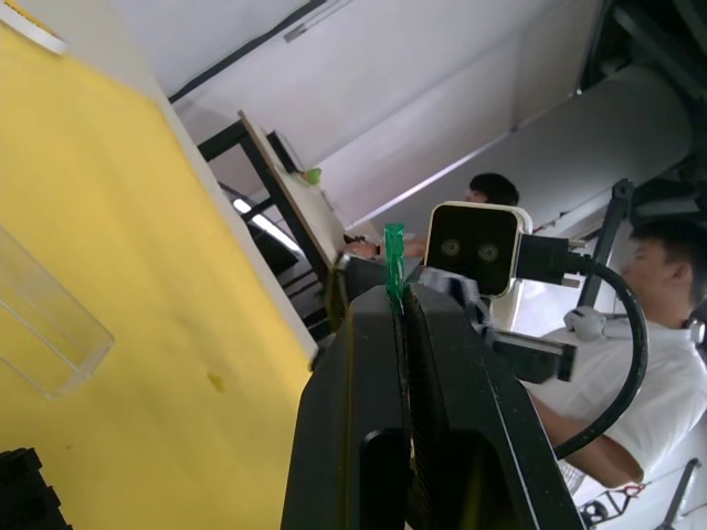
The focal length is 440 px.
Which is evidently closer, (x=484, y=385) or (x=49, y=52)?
(x=484, y=385)

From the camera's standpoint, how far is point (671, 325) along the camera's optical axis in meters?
1.061

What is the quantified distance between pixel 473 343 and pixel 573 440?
0.168m

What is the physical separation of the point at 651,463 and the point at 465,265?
1.030 m

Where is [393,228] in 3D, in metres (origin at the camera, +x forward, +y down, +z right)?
(0.093, -0.008, 0.009)

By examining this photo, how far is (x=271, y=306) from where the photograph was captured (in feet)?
2.018

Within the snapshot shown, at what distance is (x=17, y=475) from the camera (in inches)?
5.81

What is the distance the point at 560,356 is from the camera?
6.78 inches

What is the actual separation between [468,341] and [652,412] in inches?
44.83

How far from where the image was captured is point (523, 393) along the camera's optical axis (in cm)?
6.4

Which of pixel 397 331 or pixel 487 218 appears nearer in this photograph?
pixel 397 331

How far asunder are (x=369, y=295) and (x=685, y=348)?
4.081 feet

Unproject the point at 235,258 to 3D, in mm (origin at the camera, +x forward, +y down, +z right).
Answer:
(601, -8, -163)

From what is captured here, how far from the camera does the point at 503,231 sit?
0.211 metres

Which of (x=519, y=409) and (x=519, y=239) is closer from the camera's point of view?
(x=519, y=409)

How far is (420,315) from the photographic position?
79 mm

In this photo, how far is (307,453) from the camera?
0.059 metres

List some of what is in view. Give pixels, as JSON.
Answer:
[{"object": "clear cover", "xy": [44, 332]}]
